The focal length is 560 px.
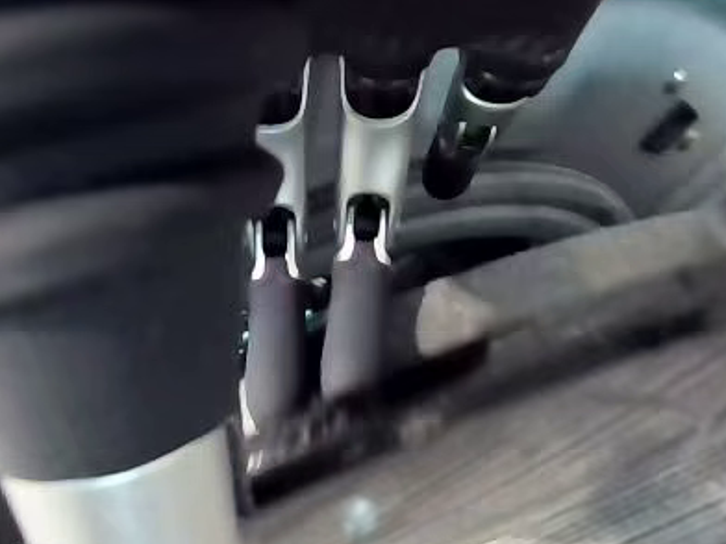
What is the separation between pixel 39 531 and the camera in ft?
0.19

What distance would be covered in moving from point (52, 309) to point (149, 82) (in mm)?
24

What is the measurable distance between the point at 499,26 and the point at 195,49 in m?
0.05

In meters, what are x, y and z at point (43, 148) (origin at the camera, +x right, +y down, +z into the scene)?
(-0.030, -0.012, 0.051)

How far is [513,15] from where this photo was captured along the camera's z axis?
0.283ft

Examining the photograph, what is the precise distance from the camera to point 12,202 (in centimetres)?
5.2

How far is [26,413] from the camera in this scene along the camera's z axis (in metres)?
0.06

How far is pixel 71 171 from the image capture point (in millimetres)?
49

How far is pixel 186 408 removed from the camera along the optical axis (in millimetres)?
58

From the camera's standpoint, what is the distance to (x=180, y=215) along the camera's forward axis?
1.96 inches

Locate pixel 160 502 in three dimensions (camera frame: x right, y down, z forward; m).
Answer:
(-0.023, 0.026, 0.058)

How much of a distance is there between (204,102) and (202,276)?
0.02 meters

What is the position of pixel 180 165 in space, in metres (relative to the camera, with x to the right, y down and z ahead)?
(-0.017, -0.010, 0.050)

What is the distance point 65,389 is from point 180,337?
0.01 metres

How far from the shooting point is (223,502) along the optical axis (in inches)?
2.64

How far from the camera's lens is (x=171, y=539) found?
0.06 metres
